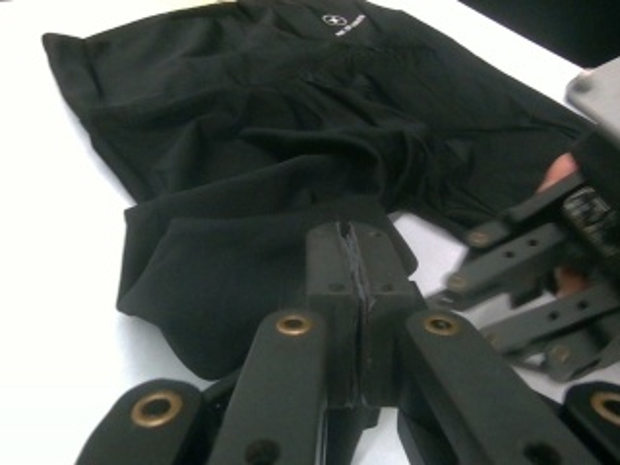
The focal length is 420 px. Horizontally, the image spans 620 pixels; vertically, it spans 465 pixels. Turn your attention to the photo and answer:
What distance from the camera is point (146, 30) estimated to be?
329mm

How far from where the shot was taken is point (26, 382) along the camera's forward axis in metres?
0.162

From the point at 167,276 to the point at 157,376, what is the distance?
0.043 meters

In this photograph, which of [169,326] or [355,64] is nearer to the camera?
[169,326]

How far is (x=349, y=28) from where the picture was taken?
394 mm

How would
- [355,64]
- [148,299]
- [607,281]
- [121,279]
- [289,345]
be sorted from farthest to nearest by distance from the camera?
[355,64]
[121,279]
[148,299]
[607,281]
[289,345]

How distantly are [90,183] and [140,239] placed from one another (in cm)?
6.2

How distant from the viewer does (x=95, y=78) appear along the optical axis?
0.274m

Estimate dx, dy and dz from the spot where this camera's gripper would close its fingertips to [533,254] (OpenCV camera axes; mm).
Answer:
(79, 2, 52)

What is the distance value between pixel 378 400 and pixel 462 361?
0.87 inches

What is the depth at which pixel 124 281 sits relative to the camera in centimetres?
18.8

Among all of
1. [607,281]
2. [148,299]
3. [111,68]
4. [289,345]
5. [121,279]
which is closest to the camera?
[289,345]

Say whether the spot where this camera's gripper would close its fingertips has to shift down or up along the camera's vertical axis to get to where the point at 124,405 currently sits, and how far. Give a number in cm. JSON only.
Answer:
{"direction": "down", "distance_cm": 1.7}

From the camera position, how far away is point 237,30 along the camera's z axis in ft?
1.178

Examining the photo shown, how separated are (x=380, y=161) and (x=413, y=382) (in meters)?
0.180

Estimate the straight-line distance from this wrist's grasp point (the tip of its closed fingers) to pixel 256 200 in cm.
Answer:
12.3

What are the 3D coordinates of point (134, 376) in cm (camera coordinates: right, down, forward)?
(-7.3, 6.0, 17.2)

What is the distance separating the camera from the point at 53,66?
0.888ft

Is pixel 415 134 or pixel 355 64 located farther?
pixel 355 64

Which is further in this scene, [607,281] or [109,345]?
[109,345]

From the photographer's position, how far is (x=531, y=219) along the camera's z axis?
0.562 ft

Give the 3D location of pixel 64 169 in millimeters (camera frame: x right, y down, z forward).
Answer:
(-139, -36, 233)

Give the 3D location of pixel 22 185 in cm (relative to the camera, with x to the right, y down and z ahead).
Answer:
(-15.5, -2.6, 22.0)

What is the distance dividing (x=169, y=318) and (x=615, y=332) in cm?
15.8

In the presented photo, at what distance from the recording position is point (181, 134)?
25.0cm

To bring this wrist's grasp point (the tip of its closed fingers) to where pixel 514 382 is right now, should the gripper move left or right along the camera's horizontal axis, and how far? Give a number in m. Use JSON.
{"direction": "right", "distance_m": 0.020}
